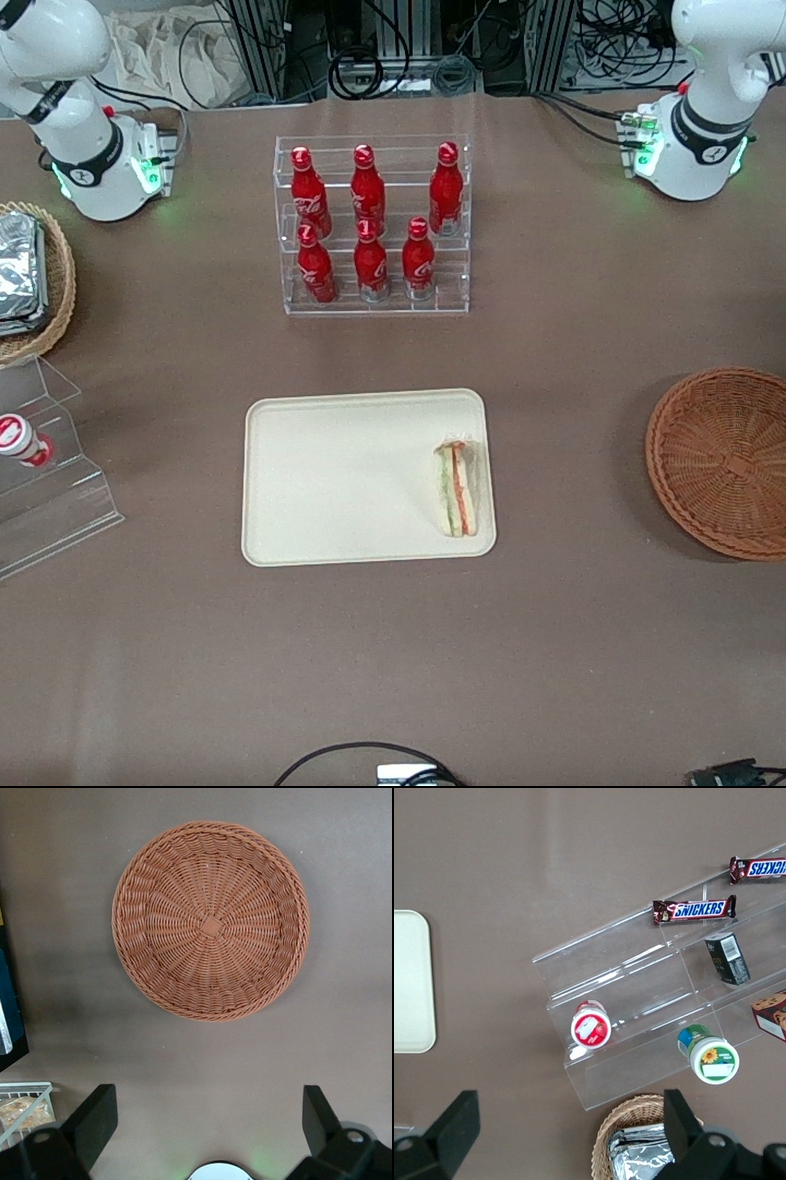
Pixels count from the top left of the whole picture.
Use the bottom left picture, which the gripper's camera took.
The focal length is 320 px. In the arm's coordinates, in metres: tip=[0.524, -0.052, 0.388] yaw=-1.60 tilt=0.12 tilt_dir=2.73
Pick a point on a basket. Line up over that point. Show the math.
Basket: at (210, 919)
Where the gripper would land: (237, 957)
Error right in the image ≈ -0.042 m
Error up in the image ≈ 0.062 m
Image right, in the arm's axes = (cos(yaw), sin(yaw)) = (cos(-1.60), sin(-1.60)) = (-0.029, -1.000)
Image up, in the arm's axes = (-sin(yaw), cos(yaw)) = (1.000, -0.029)
Move = error right · image right + error up · image up = -0.042 · (-0.029, -1.000) + 0.062 · (1.000, -0.029) = (0.063, 0.040) m
Target = tip + move = (0.524, -0.052) + (0.063, 0.040) = (0.587, -0.012) m
Distance to move = √(0.063² + 0.040²) = 0.075 m
Lined up before moving (within 0.02 m)? 0.075 ≥ 0.02, so no
